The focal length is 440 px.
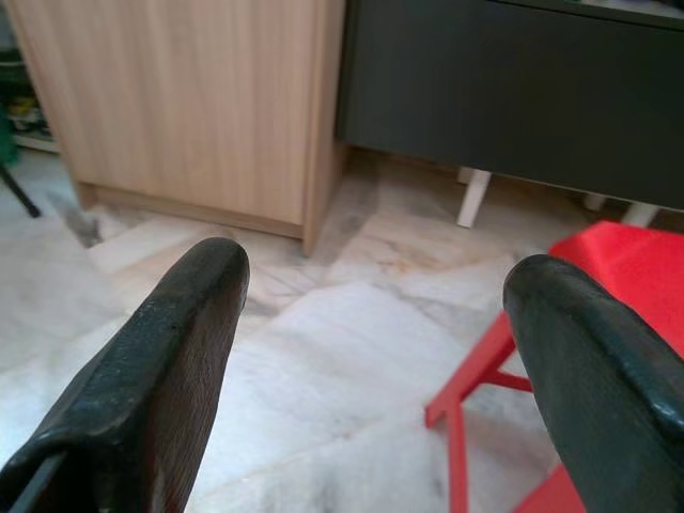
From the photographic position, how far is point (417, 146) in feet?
3.126

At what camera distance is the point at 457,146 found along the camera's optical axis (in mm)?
935

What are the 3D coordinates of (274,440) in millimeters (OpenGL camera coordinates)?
(-109, -289, -674)

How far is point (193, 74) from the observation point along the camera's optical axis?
779 mm

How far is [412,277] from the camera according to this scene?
988 millimetres

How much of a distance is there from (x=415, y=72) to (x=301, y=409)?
0.669 meters

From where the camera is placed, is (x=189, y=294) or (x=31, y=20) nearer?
(x=189, y=294)

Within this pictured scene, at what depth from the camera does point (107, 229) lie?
99.7 cm

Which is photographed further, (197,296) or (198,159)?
(198,159)

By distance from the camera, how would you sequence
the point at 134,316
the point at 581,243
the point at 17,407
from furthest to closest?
the point at 17,407 > the point at 581,243 > the point at 134,316

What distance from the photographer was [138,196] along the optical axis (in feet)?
3.307

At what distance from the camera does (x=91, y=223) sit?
1.005 metres

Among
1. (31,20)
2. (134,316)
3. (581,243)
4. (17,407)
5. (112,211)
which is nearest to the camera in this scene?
(134,316)

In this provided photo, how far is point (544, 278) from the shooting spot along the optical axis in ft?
0.295

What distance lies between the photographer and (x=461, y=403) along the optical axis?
2.010ft

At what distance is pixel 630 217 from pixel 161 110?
1.078 metres

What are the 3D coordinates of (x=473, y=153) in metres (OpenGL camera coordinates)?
(0.279, 0.220, -0.936)

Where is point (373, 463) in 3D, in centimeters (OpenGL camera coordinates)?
(4.4, -31.9, -66.3)

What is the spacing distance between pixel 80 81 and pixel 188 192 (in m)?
0.284

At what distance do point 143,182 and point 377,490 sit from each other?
0.773 meters

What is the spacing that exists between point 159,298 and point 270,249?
3.102 ft

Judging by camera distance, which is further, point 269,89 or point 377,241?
point 377,241

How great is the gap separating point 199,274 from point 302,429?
2.206 feet
